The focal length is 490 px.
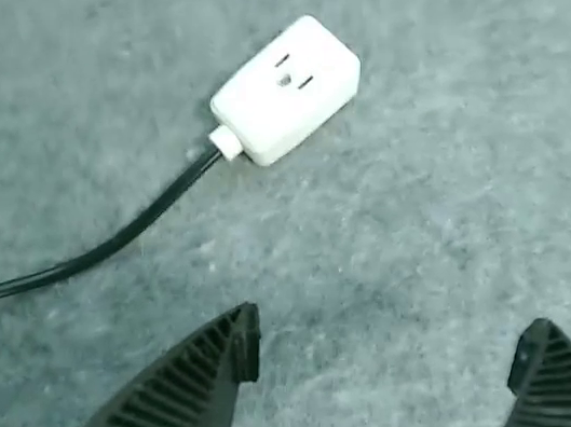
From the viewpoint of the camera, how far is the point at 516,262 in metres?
0.16

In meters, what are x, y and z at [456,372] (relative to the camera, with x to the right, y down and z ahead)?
(0.055, 0.051, 0.154)

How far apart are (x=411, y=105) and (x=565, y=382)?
0.12 metres

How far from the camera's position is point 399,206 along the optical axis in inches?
6.70

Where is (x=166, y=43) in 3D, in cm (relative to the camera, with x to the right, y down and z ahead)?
(-4.7, -6.7, 19.6)

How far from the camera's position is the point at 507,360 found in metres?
0.15

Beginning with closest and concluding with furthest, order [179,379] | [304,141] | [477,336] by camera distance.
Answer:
1. [179,379]
2. [477,336]
3. [304,141]

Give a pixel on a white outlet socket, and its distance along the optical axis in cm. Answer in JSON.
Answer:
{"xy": [288, 91], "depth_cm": 16.6}

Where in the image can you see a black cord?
(104, 245)

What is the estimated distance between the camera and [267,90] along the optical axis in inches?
6.56

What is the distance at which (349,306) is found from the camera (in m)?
0.16

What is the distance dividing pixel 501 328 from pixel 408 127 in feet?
0.25

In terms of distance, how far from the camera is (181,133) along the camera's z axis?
0.18 metres

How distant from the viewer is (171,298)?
0.17 metres

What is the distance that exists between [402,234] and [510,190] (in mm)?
41

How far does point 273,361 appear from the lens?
0.524 ft

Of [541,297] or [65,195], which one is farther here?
[65,195]

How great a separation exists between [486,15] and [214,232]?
13.3cm
